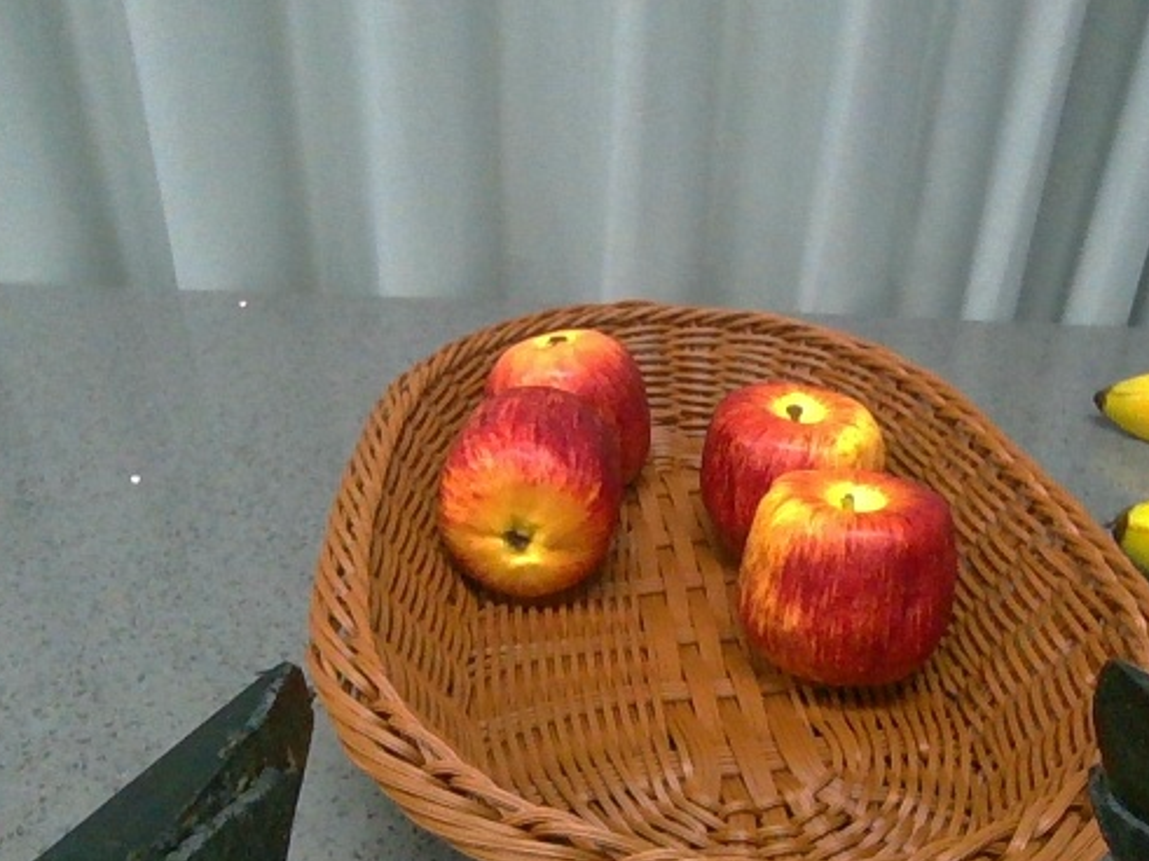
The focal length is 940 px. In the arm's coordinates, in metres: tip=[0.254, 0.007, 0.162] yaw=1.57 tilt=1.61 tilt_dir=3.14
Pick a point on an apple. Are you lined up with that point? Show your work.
Apple: at (850, 550)
Where the gripper would land, going straight down: below the picture
Offset right in the picture: about 0.066 m
Offset up in the picture: about 0.150 m
Picture right, in the arm's axes = (cos(yaw), sin(yaw)) = (cos(1.57), sin(1.57)) = (0.001, 1.000)
Picture up, in the arm's axes = (-sin(yaw), cos(yaw)) = (-1.000, 0.001)
Move = offset right * picture right + offset up * picture up = 0.066 * (0.001, 1.000) + 0.150 * (-1.000, 0.001) = (-0.150, 0.066) m
Target = tip + move = (0.254, 0.007) + (-0.150, 0.066) = (0.104, 0.073) m
Distance to move = sqrt((-0.150)^2 + 0.066^2) = 0.164 m
Lined up (within 0.02 m)? 0.164 >= 0.02, so no
